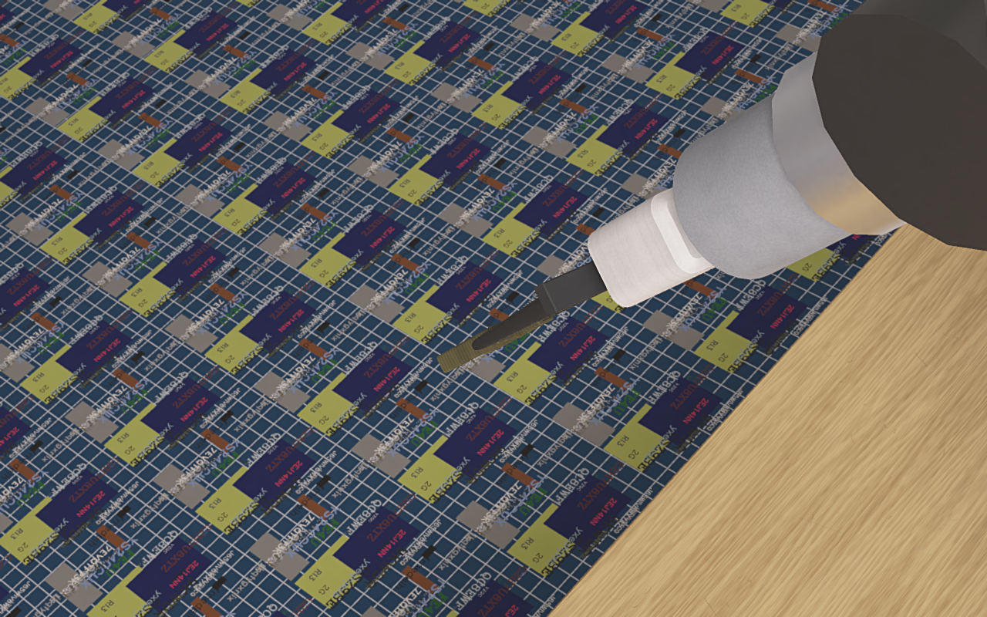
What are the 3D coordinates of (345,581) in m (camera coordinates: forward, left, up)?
(1.853, 0.151, -0.280)

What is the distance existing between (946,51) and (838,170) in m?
0.073

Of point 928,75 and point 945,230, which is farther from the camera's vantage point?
point 945,230

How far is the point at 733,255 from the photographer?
1.886 ft

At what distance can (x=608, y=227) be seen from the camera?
1.988ft

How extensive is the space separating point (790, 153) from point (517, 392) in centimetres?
145.5

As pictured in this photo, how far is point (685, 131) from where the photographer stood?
2204 millimetres

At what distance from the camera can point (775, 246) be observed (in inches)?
22.22

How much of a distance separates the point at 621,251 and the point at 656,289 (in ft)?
0.057

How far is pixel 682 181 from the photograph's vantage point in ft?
1.903

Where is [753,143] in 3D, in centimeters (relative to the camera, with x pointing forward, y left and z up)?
(55.1, -7.9, 5.0)

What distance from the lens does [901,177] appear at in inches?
19.75

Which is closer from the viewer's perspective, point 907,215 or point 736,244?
point 907,215

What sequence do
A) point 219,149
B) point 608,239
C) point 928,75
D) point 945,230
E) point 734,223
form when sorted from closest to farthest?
point 928,75 < point 945,230 < point 734,223 < point 608,239 < point 219,149

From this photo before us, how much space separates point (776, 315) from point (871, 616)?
100.7 cm

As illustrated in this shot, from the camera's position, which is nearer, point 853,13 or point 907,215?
point 853,13

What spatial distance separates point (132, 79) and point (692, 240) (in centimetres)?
197.2

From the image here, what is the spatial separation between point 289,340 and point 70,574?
36.6 cm

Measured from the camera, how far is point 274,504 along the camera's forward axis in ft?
6.346

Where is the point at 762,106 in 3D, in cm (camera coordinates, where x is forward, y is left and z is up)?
(55.7, -8.3, 6.2)

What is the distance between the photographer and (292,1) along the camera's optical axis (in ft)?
8.211

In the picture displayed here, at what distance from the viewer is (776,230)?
55.7 centimetres

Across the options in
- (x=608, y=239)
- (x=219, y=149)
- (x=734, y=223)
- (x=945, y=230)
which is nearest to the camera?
(x=945, y=230)
